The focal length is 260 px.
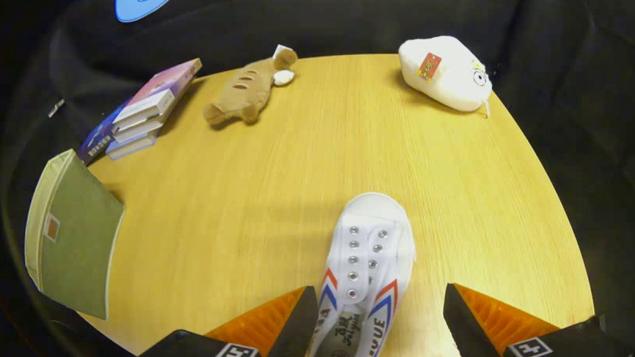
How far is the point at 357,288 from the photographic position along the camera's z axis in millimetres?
199

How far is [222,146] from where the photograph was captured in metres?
0.452

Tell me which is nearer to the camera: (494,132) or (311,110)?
(494,132)

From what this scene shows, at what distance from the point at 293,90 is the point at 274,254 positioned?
0.416 m

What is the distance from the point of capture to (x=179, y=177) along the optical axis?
42.1cm

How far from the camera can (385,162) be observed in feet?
1.154

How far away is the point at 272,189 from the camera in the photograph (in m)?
0.357

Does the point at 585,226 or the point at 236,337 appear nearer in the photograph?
the point at 236,337

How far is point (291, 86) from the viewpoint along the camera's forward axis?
0.563 metres

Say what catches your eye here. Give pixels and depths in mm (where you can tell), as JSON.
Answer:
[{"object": "white plush toy", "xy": [446, 72], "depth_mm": 345}, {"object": "brown plush toy", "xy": [249, 91], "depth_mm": 460}, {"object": "white canvas shoe", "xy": [362, 274], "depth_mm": 207}, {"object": "green fabric storage box", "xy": [73, 233]}]

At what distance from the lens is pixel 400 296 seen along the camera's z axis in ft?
0.631

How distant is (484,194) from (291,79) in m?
0.506

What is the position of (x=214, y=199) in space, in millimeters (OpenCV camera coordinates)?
(-156, 33, 367)

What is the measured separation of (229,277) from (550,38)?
0.961 meters

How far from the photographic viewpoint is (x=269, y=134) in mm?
448

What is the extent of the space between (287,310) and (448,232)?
219mm

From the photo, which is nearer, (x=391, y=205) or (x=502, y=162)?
(x=391, y=205)

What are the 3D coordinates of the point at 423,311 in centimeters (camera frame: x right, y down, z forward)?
(9.6, 15.2, 20.6)
